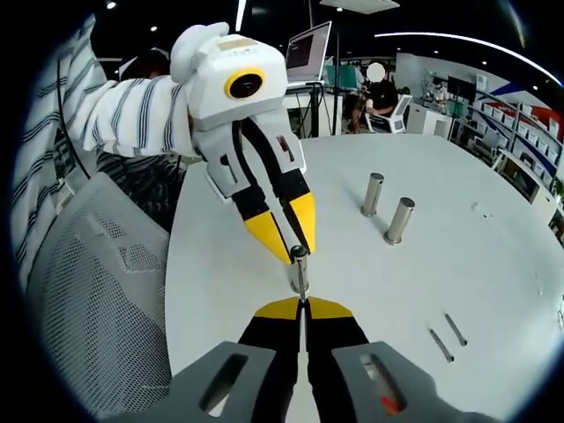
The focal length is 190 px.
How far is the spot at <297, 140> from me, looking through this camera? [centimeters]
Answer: Approximately 15.1 cm.
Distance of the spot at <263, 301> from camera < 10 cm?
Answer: No.
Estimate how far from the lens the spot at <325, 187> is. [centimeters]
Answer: Approximately 32.7 cm.
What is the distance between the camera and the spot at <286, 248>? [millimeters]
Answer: Approximately 141 mm.
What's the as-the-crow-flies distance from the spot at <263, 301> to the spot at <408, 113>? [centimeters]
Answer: Approximately 379.4 cm.
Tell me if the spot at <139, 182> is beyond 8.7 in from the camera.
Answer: Yes.
